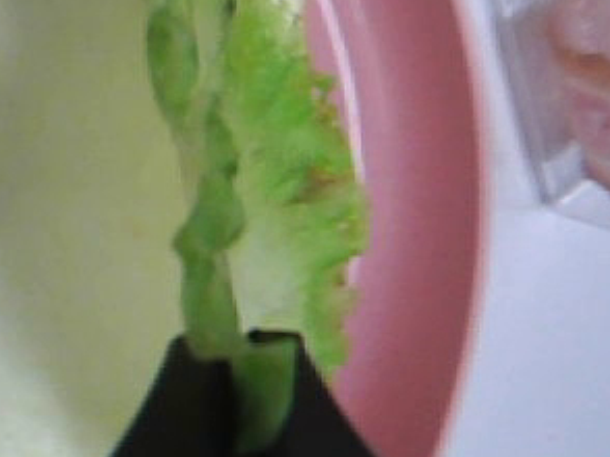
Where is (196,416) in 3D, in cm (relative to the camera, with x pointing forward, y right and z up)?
(9.7, -1.0, -1.7)

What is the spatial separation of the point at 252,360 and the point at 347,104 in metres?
0.115

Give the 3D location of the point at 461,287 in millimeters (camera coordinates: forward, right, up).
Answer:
(223, 33, -12)

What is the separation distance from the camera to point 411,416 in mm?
225

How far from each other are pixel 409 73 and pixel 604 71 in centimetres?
6.8

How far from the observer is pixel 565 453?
0.324m

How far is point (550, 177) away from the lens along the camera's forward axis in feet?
0.972

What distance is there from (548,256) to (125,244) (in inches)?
6.71

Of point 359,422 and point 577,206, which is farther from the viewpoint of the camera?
point 577,206

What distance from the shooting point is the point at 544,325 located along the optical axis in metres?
0.307

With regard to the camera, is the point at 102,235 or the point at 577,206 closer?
the point at 102,235

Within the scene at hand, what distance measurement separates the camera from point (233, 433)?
0.101m

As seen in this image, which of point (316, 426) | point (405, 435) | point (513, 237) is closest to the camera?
point (316, 426)

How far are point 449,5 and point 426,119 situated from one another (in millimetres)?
25

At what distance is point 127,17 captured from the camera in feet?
0.517

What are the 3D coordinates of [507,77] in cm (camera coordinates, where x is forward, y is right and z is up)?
(28.0, 5.5, 4.1)

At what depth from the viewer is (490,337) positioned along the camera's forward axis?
0.289 m

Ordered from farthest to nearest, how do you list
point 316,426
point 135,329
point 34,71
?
1. point 135,329
2. point 34,71
3. point 316,426

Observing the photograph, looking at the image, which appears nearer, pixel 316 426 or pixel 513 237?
pixel 316 426

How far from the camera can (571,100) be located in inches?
10.68

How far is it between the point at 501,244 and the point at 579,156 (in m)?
0.031

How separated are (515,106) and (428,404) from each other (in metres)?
0.097

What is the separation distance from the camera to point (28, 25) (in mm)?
149
